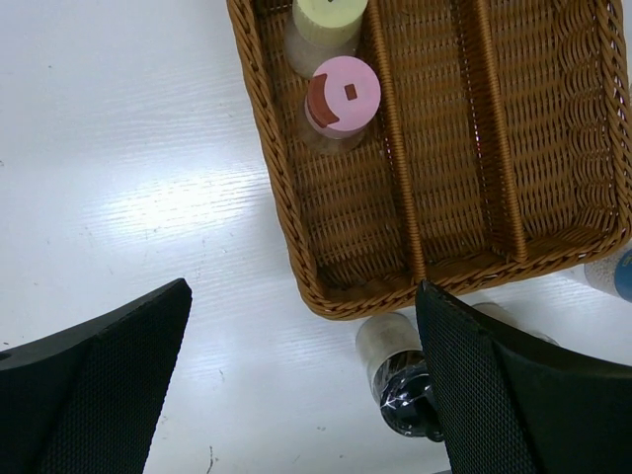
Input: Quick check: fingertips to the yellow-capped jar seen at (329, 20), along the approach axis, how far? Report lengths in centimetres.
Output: About 17.5 centimetres
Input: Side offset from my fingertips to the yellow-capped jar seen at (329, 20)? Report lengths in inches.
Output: Right 0.5 inches
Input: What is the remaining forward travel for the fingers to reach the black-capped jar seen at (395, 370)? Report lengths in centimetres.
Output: About 2.7 centimetres
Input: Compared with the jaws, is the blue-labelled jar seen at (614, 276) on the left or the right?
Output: Right
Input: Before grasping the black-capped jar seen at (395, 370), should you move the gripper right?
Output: Yes
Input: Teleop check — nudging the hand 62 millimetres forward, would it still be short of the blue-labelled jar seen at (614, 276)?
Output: Yes
